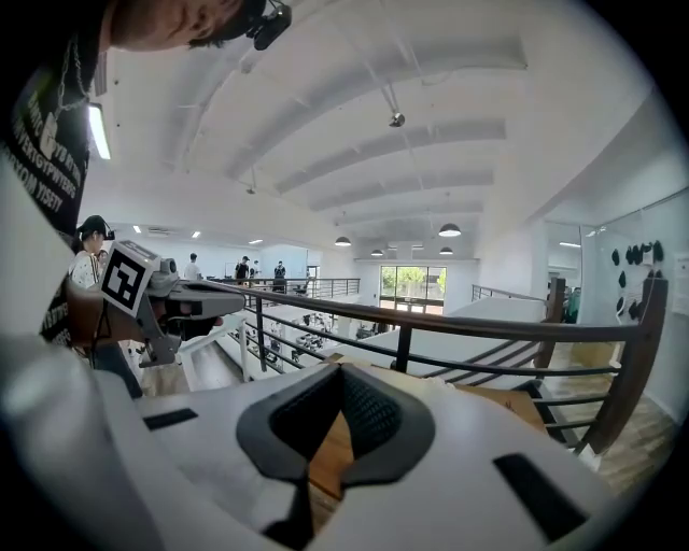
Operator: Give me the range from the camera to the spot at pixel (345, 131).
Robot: 2.34 m.
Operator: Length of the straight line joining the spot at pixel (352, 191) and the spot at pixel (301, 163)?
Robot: 1.81 m.
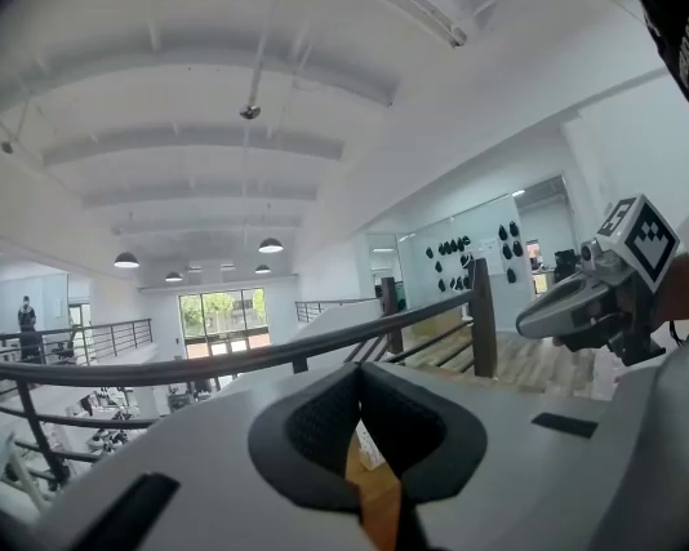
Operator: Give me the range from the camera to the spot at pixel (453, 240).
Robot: 3.59 m.
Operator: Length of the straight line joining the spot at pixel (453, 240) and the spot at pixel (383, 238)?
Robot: 1.59 m.
